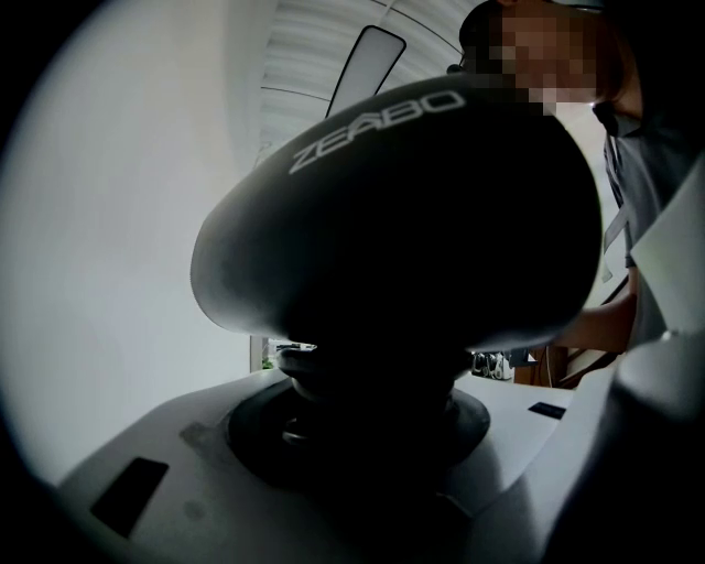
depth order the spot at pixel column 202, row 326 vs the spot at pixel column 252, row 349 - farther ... the spot at pixel column 252, row 349
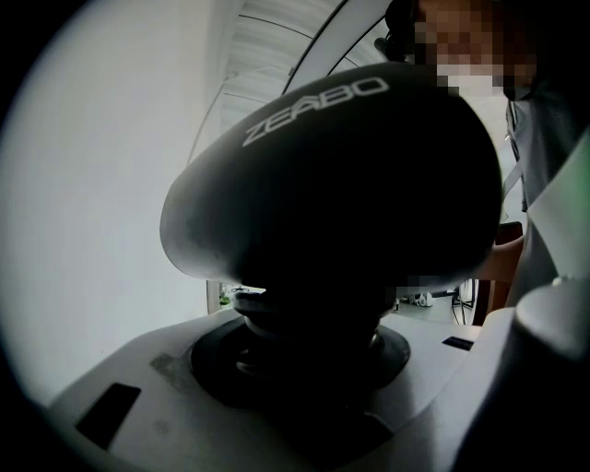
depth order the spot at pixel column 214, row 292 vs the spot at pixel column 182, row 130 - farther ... the spot at pixel column 214, row 292
